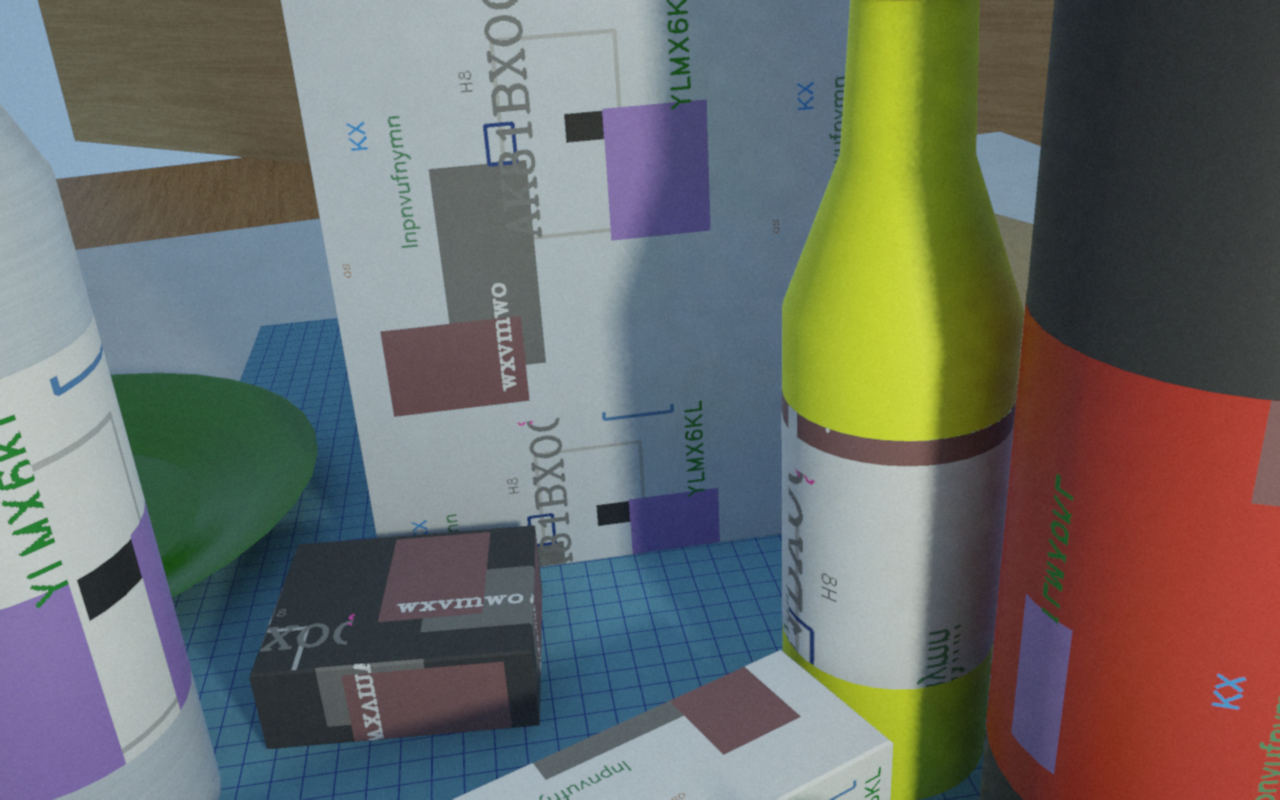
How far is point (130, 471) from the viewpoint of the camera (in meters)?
0.299

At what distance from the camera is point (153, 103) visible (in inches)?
186.71

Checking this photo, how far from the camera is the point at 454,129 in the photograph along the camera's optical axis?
37.1 centimetres

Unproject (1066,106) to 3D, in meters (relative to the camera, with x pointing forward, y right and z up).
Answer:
(0.215, 0.079, 0.054)

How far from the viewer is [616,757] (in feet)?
0.964

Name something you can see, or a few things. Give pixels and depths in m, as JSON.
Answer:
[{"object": "box", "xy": [403, 639], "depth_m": 0.361}]

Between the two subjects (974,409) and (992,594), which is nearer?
(974,409)

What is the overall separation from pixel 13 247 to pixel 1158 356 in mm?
234

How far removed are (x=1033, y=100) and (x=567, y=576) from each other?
2983mm

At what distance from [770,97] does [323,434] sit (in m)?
0.288

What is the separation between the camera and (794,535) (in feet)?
1.027

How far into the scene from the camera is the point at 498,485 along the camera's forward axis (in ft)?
1.401

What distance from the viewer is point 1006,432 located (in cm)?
29.1

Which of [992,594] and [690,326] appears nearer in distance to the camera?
[992,594]

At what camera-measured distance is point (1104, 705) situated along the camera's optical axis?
0.798ft

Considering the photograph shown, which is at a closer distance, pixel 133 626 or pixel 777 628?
pixel 133 626

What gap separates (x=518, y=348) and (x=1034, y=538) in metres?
0.207

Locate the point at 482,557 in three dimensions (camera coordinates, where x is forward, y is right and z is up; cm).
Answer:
(40.0, -5.4, -5.4)
